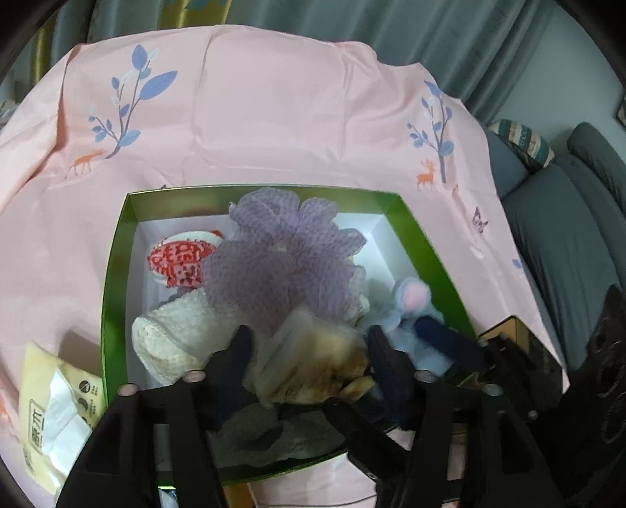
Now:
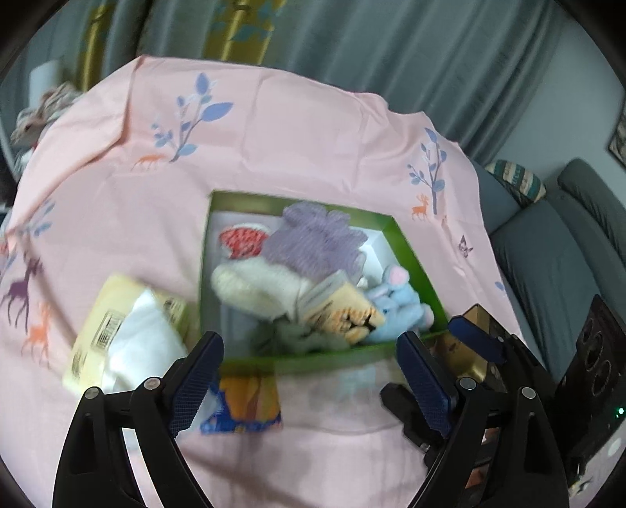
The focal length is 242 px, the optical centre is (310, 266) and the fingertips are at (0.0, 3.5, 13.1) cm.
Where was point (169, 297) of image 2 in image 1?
[84, 375]
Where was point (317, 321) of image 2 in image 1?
[287, 396]
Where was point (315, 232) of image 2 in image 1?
[280, 241]
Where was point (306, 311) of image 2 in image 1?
[265, 385]
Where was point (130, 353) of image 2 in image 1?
[61, 456]
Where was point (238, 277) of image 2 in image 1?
[166, 331]
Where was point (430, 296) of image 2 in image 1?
[457, 312]
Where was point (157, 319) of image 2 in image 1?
[73, 414]
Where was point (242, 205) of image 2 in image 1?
[180, 206]
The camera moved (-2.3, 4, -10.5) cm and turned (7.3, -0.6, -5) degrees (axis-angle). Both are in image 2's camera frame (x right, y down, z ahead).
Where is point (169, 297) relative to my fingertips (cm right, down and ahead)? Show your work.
Same point in image 1: (84, 375)
Lens distortion: too large to triangulate
Estimated depth ≈ 18.7 cm
Right of the camera ≈ -12.5 cm
Down from the camera ≈ 2.7 cm
Offset = (right, down, depth) - fingertips = (-12.5, 2.7, 18.7) - (0.0, 3.5, 13.1) = (-12.5, -0.8, 5.6) cm
If I closed now, would that point be between the fingertips? no
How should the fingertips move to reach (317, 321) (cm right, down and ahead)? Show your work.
Same point in image 1: (287, 396)
Lens distortion: too large to triangulate
Estimated depth ≈ 21.0 cm
Right of the camera = (x - centre x) · depth / focal length = (317 - 310) · 21.0 / 242 = 0.6 cm
Down from the camera = (y - centre y) · depth / focal length = (321 - 266) · 21.0 / 242 = 4.8 cm
Offset = (right, down, depth) - fingertips = (0.6, 4.8, 21.0) - (0.0, 3.5, 13.1) = (0.6, 1.3, 7.9) cm
If I closed now, would that point be between the fingertips? no
